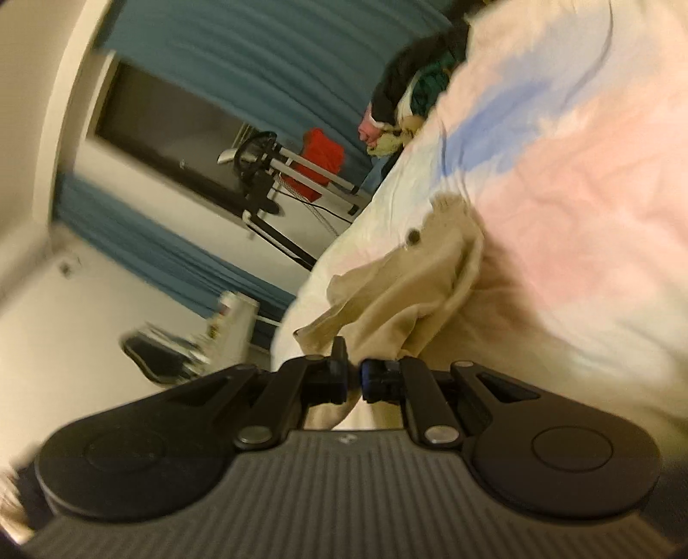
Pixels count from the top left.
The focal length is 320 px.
1. How far does the camera sit from the surface at (203,274)? Use centimeters.
196.5
2. Along the viewing direction, how far away is the bedsheet located at (581,181)? Use centimeters.
24.4
3. Tell me the distance from the camera to the surface at (599,287). Use centimeters.
20.0
